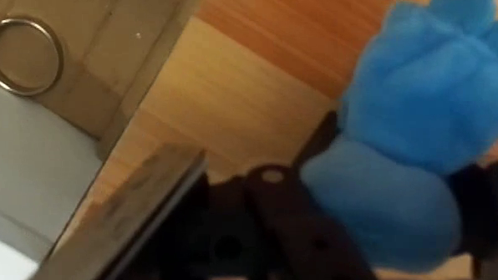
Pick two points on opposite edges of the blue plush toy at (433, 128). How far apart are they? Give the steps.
Physical size: about 3.0 cm
Edge pixels: (350, 85), (483, 154)
Apparent size = sqrt((483 - 350)^2 + (154 - 85)^2) = 150 px
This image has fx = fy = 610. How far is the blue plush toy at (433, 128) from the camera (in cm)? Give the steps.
Depth = focal length * physical size / apparent size = 610 * 3.0 / 150 = 12.2 cm
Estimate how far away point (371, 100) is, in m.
0.125
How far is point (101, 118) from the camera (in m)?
0.293
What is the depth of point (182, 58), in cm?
17.3
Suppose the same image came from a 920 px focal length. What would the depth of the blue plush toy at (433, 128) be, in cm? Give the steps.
Depth = focal length * physical size / apparent size = 920 * 3.0 / 150 = 18.4 cm
